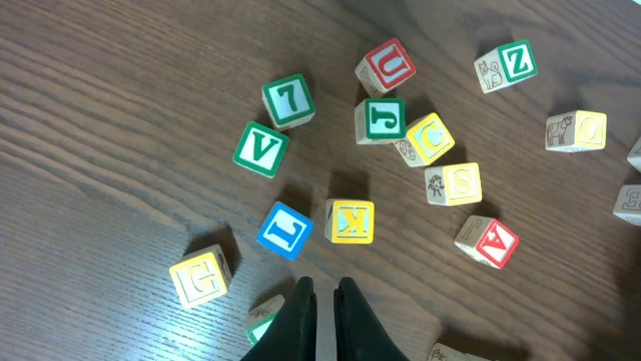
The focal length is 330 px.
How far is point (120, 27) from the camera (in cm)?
23.5
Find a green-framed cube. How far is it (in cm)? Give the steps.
Pixel: (287, 100)
Endpoints: (267, 110), (310, 95)
Apparent size = √((310 − 267)² + (110 − 95)²) = 46 px
Actual size ≈ 3.1 cm
Depth = focal length × actual size ÷ apparent size = 330 × 3.1 ÷ 46 = 22.2 cm
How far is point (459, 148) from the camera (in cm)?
27.8
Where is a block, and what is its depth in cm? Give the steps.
Pixel: (201, 274)
Endpoints: (192, 253), (210, 299)
Apparent size = √((210 − 192)² + (299 − 253)²) = 49 px
Actual size ≈ 3.3 cm
Depth = focal length × actual size ÷ apparent size = 330 × 3.3 ÷ 49 = 22.2 cm
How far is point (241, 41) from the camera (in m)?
0.25
